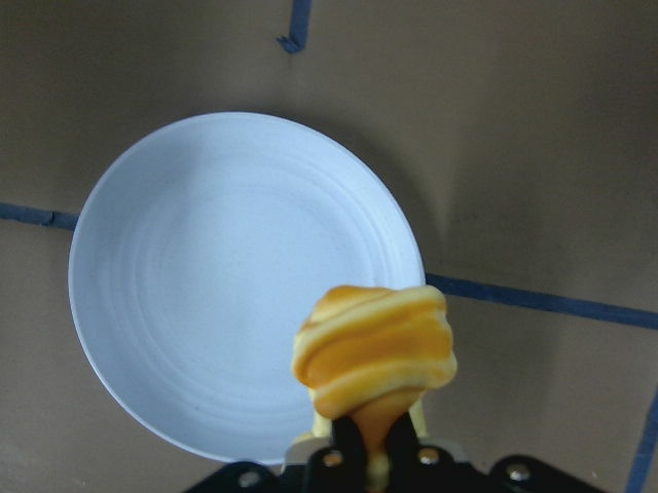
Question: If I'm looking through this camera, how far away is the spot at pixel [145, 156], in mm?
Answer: ~261 millimeters.

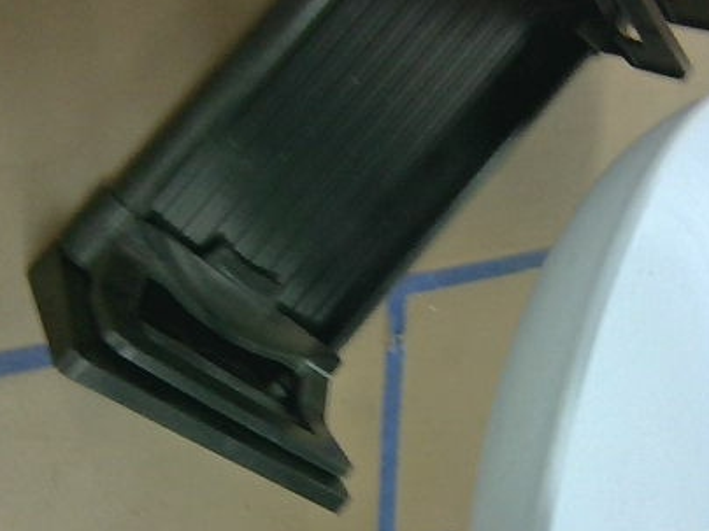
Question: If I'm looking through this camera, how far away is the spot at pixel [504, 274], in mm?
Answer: ~427 millimeters.

